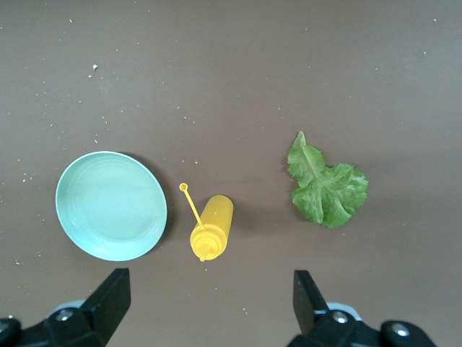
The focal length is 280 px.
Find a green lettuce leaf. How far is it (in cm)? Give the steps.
Location: (329, 195)
Edges: (289, 164), (356, 209)
Span in the image = √((356 − 289)² + (209 − 164)²) = 81 px
Physical span ≈ 14.0 cm
Depth = focal length × physical span / span in the image = 280 × 14.0 / 81 = 48.4 cm
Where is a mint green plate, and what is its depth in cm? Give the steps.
Location: (111, 205)
Edges: (55, 206), (166, 206)
Span in the image = 166 − 55 = 111 px
Physical span ≈ 19.5 cm
Depth = focal length × physical span / span in the image = 280 × 19.5 / 111 = 49.2 cm
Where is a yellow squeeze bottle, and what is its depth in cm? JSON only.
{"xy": [211, 231], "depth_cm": 34.8}
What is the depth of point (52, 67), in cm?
46.2
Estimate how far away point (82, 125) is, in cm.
47.8
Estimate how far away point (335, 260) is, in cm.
50.0
